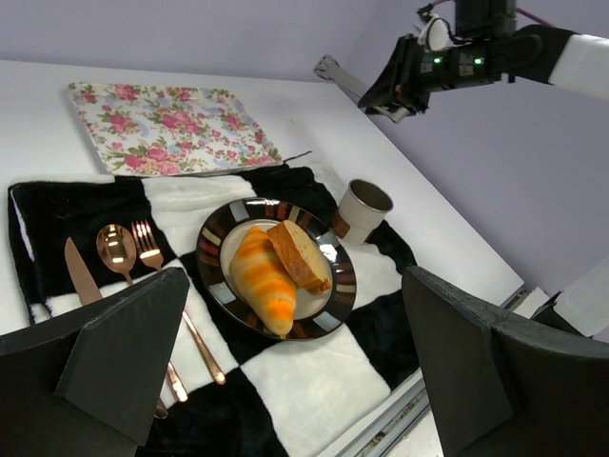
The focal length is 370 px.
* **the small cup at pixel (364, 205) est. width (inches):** 2.7
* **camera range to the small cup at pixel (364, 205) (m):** 0.543
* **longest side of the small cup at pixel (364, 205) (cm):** 10.1
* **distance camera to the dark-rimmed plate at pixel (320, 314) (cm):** 47.1
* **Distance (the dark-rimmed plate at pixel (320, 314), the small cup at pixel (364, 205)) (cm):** 17.4
